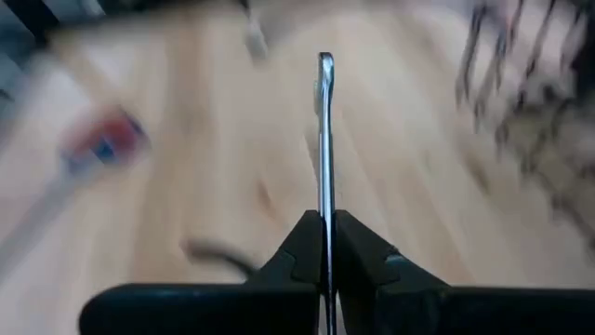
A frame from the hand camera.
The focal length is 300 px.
> So how far away from us is pixel (347, 318) in this picture? Use millimeters. Leave out the unit.
81
> Can you tell how far the wrench at (324, 201) is from the camera? Use millimeters. Leave out the unit.
109
> What's the depth of pixel (257, 226) in this frame? Use millimeters. Leave out the unit.
252
> Guess how far pixel (562, 151) is from the lens. Use millimeters. Leave out the unit.
258
> Is pixel (256, 208) at a shallower depth than pixel (40, 75)?
yep
> How much distance separates the camera from pixel (363, 143)? Use millimeters. Leave out the unit.
289
> I'd like the distance from the camera to pixel (501, 190). Use millimeters. Leave out the unit.
245
